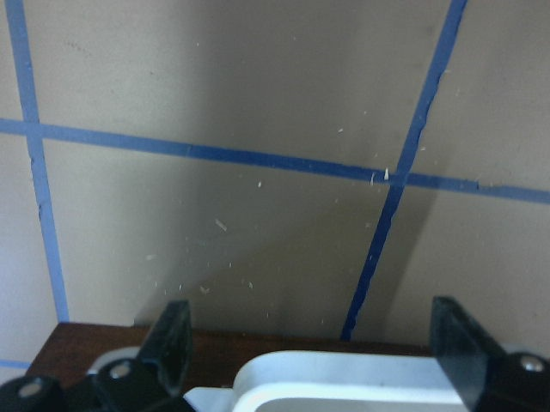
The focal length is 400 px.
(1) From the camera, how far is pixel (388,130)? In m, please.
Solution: about 0.254 m
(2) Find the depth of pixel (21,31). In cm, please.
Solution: about 22.4 cm
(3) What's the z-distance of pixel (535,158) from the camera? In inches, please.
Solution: about 10.4 in
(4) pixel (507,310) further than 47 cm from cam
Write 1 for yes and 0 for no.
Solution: 0
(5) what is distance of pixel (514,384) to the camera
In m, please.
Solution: about 0.090 m
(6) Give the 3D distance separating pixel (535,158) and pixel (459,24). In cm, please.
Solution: about 10.6 cm
